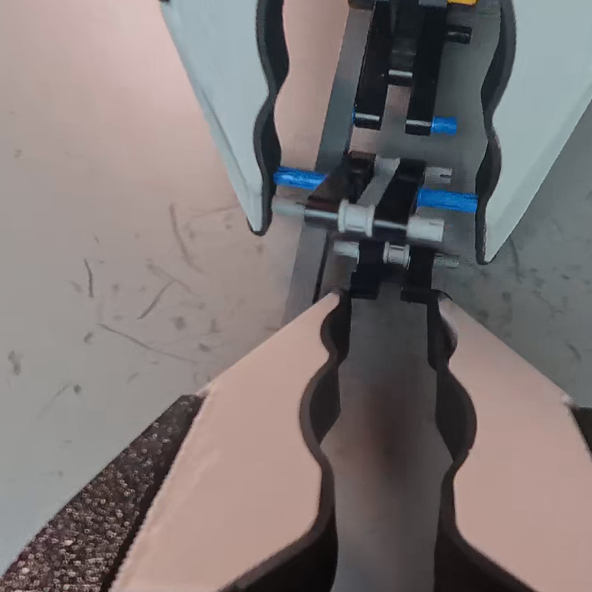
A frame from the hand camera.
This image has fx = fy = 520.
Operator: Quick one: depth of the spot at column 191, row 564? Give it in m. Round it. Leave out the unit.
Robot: 0.07
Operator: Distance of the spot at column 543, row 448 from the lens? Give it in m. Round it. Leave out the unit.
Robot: 0.08
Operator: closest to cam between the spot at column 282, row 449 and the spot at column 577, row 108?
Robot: spot at column 282, row 449
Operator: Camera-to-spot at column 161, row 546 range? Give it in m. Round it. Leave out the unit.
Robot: 0.07
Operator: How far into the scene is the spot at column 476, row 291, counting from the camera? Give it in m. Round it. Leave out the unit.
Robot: 0.16
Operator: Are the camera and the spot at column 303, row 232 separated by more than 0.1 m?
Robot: yes
